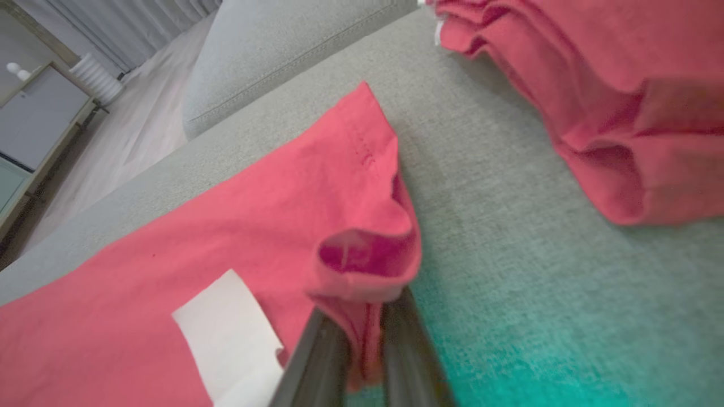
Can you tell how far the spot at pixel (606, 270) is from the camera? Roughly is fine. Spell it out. seven centimetres
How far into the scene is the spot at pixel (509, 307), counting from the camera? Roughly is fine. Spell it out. eight centimetres
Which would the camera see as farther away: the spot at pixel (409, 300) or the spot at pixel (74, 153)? the spot at pixel (74, 153)
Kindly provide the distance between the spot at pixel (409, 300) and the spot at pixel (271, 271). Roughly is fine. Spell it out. six centimetres
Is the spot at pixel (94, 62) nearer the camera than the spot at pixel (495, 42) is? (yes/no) no
